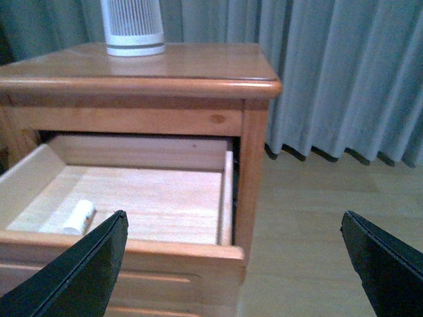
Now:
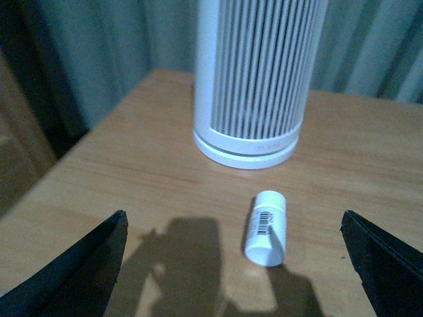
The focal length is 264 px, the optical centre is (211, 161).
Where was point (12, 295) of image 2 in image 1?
on the gripper
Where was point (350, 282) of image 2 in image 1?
on the gripper
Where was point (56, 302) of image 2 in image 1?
on the gripper
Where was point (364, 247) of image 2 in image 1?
on the gripper
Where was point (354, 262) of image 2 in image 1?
on the gripper
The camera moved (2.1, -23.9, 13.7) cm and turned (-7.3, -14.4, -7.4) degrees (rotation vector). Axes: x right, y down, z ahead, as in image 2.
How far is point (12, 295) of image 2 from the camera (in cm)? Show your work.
In image 1: it moves with the camera, so can't triangulate
Depth: about 6.0 cm
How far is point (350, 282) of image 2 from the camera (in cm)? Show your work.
In image 1: it moves with the camera, so can't triangulate
Depth: about 8.8 cm
